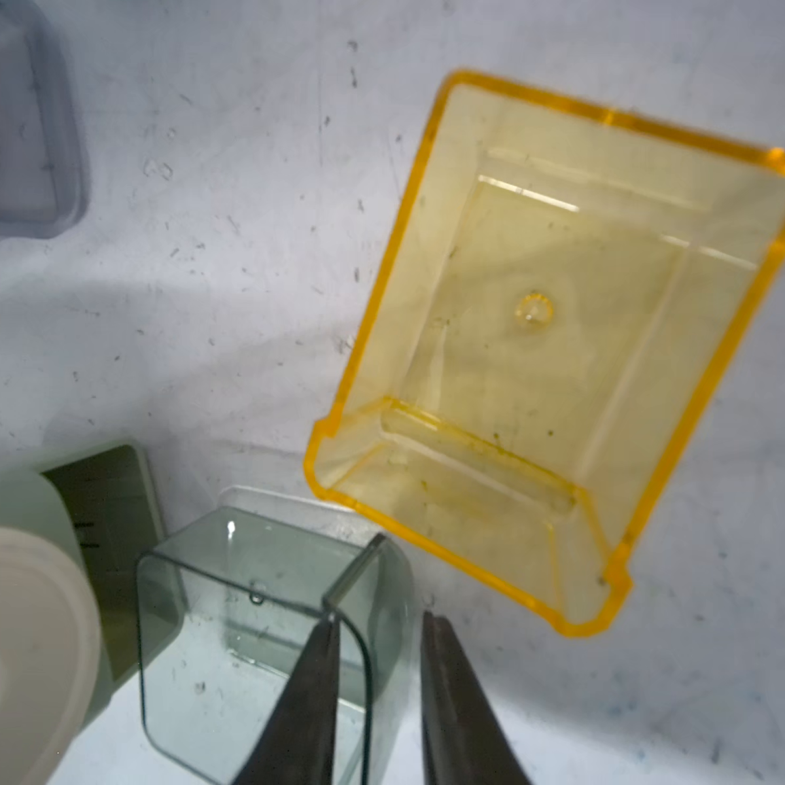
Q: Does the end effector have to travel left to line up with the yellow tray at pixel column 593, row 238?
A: no
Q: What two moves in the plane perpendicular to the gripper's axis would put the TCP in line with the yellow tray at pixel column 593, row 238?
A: 38 mm to the right / 75 mm up
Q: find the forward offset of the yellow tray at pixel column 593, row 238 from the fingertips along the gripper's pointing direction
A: 22 mm
